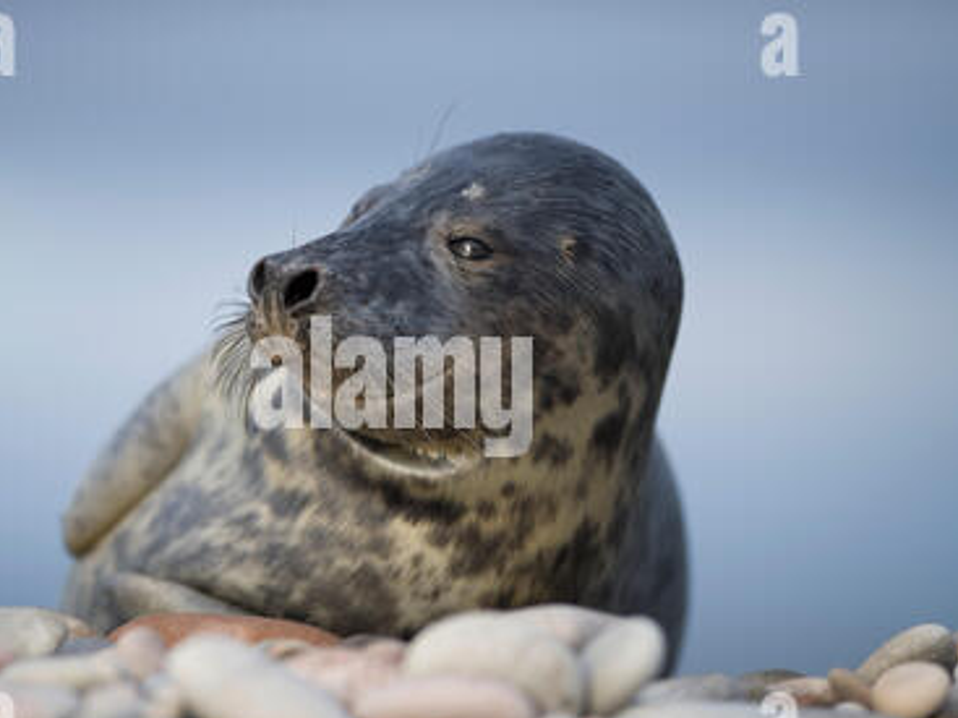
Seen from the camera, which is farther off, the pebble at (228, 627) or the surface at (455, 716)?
That would be the pebble at (228, 627).
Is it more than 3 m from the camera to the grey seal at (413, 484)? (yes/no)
No
